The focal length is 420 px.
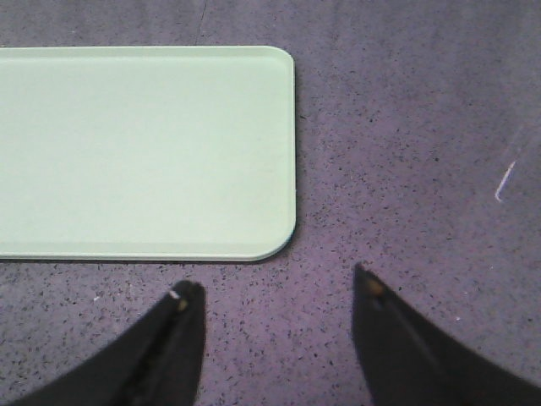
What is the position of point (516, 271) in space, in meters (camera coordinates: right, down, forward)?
(0.169, 0.053, 0.285)

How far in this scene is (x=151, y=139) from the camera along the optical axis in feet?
1.23

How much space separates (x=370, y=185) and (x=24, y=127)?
317mm

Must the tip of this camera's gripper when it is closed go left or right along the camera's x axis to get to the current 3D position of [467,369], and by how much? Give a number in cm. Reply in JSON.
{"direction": "right", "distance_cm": 3.0}

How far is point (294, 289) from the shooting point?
28.2 centimetres

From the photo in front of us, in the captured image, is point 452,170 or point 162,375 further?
point 452,170

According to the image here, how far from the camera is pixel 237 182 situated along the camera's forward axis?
13.44 inches

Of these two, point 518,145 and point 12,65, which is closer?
point 518,145

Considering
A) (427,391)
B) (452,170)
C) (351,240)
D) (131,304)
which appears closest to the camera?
(427,391)

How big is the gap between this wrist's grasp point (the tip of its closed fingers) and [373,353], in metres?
0.03

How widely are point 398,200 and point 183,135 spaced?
0.20 metres

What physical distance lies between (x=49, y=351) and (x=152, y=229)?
101 millimetres

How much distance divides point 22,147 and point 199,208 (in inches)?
6.98

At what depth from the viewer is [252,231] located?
1.018ft

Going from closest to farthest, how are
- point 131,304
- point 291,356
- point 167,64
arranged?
point 291,356 < point 131,304 < point 167,64

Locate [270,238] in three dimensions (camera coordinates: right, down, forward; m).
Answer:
(0.002, 0.033, 0.305)

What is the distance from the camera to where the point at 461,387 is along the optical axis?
64mm

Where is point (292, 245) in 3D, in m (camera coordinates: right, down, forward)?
(0.018, 0.038, 0.304)

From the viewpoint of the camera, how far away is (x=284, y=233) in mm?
302

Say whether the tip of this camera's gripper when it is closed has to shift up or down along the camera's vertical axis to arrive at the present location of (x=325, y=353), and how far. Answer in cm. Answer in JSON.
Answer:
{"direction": "down", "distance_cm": 6.6}

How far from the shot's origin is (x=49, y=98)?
41.5 cm

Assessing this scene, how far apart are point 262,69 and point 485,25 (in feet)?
0.87

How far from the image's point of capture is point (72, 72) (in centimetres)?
44.1

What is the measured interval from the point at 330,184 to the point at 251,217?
0.07 metres

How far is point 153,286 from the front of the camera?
288 mm

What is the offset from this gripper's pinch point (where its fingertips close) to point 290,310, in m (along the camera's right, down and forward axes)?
(0.012, 0.045, 0.156)

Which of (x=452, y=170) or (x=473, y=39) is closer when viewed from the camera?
(x=452, y=170)
